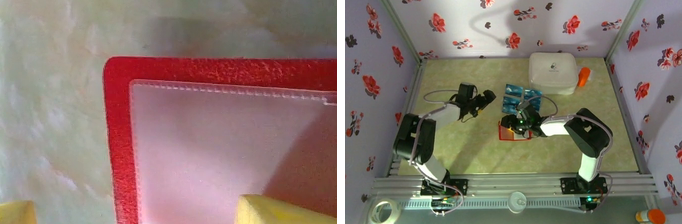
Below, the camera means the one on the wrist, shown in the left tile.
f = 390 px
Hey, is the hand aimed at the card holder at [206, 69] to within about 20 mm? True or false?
false
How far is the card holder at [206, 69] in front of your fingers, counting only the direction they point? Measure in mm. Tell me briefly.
Approximately 15 mm.
